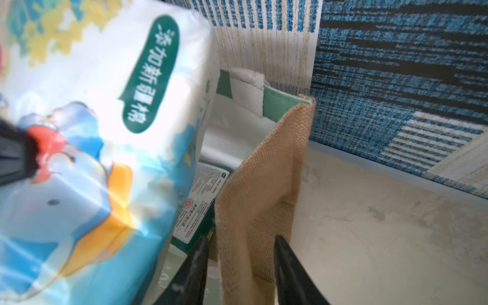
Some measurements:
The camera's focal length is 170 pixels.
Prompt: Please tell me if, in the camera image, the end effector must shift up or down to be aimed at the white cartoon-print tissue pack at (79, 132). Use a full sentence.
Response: Seen from the hand camera, aiming at the white cartoon-print tissue pack at (79, 132) calls for a shift up.

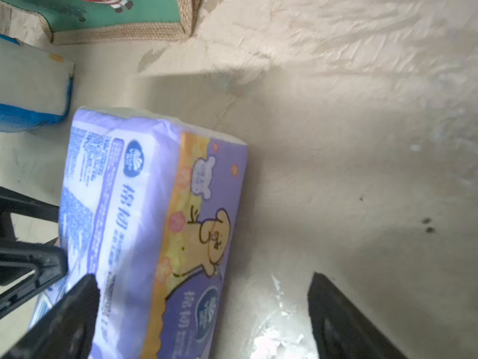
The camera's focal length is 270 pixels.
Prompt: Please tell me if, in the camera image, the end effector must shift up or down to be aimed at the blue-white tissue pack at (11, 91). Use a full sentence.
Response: Seen from the hand camera, aiming at the blue-white tissue pack at (11, 91) calls for a shift up.

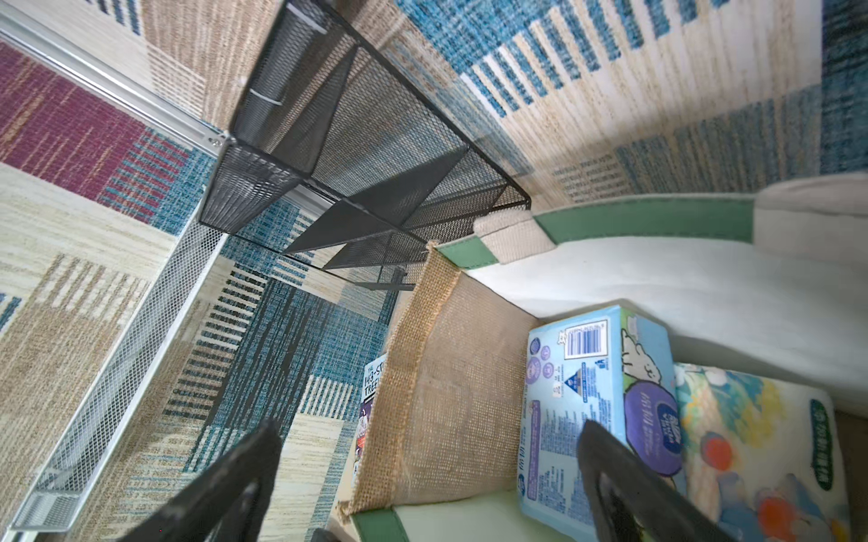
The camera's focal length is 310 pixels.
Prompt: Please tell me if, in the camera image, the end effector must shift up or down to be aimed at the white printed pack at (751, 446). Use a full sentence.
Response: Seen from the hand camera, aiming at the white printed pack at (751, 446) calls for a shift down.

